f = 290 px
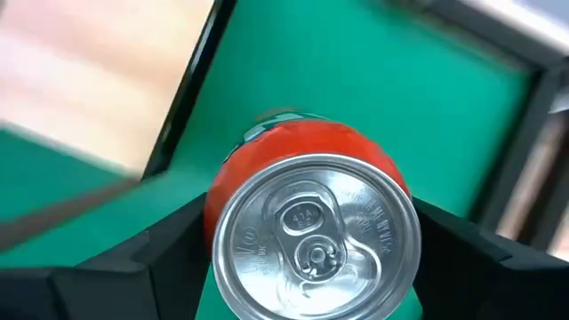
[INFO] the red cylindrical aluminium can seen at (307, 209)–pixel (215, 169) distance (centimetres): 17.0
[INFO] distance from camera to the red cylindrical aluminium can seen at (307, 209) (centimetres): 7.7
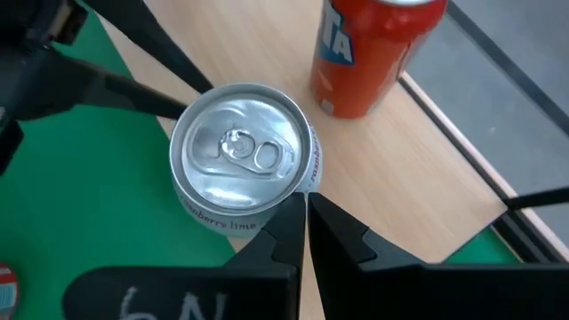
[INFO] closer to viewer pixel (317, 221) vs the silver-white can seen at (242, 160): pixel (317, 221)
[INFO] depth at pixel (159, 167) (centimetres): 28.1
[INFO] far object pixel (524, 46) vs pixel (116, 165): pixel (524, 46)
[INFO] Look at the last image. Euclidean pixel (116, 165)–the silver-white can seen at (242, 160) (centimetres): 22.4
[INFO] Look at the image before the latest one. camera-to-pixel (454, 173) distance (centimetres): 25.2
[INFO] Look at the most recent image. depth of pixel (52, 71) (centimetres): 11.1
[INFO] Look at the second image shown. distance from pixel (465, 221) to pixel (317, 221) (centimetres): 19.3
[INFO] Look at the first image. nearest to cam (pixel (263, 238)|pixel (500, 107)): pixel (263, 238)
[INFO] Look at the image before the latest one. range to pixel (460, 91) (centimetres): 24.7
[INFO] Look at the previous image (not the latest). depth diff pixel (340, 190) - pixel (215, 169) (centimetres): -15.9
